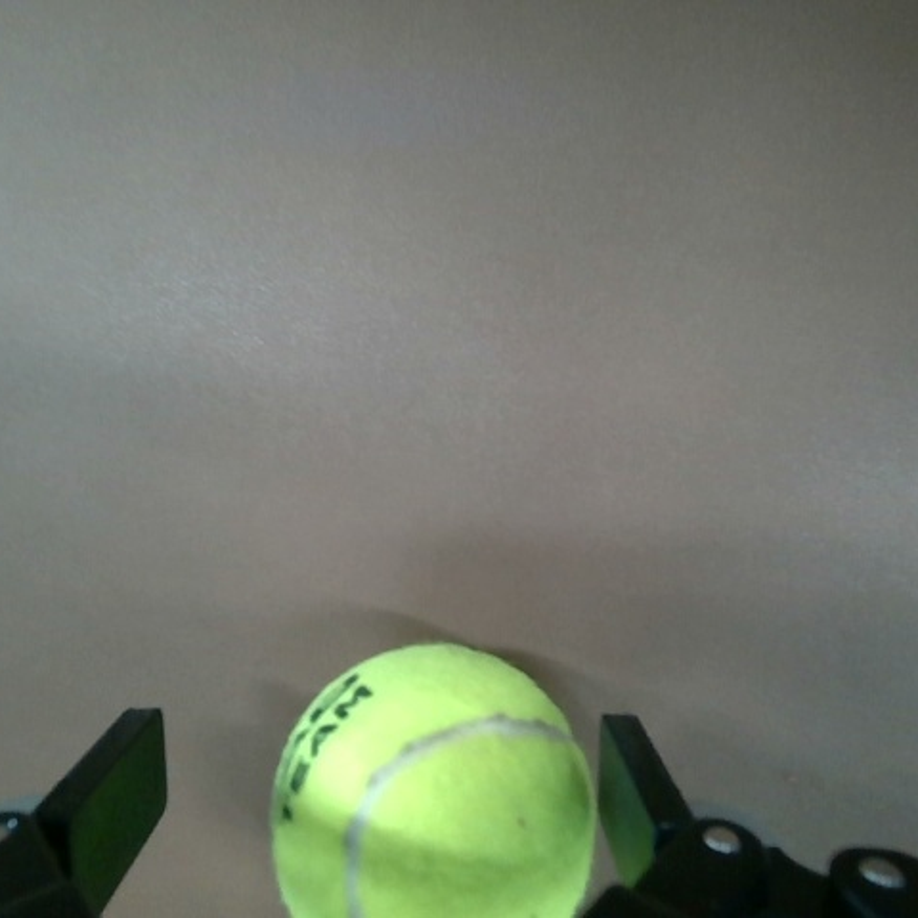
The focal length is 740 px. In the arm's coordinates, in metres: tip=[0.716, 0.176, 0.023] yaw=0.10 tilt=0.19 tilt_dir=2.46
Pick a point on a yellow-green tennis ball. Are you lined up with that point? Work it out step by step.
Yellow-green tennis ball: pixel (435, 794)
Where the gripper would land: (388, 731)
Gap right in the picture ≈ 0.015 m
Gap up in the picture ≈ -0.001 m
Picture right, in the arm's axes = (cos(yaw), sin(yaw)) = (cos(0.10), sin(0.10)) = (0.995, 0.100)
Picture up, in the arm's axes = (-sin(yaw), cos(yaw)) = (-0.100, 0.995)
Move = gap right * picture right + gap up * picture up = 0.015 * (0.995, 0.100) + (-0.001) * (-0.100, 0.995) = (0.015, 0.001) m
Goal = tip + move = (0.716, 0.176) + (0.015, 0.001) = (0.731, 0.177) m
Length of the move = sqrt(0.015^2 + 0.001^2) = 0.015 m
Lined up (within 0.02 m)? 0.015 < 0.02, so yes
